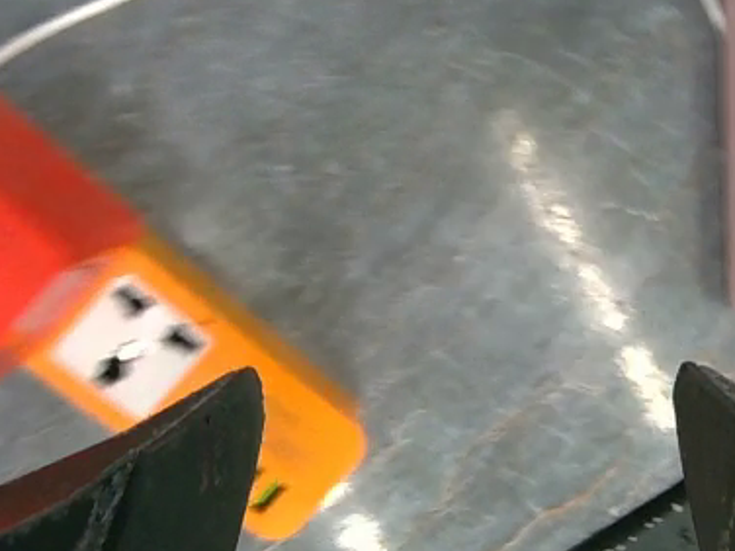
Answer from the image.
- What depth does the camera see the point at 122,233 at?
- I'd say 218 mm.
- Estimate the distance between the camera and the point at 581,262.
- 279 mm, roughly.
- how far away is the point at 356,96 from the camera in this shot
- The camera is 268 mm from the point at 356,96.
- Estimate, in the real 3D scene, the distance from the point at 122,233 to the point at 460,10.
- 135 mm
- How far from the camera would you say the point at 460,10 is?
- I'd estimate 265 mm.
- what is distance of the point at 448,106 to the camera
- 269 mm from the camera.
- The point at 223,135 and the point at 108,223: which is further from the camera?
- The point at 223,135 is the more distant one.
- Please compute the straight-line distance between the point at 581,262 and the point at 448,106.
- Estimated: 75 mm.
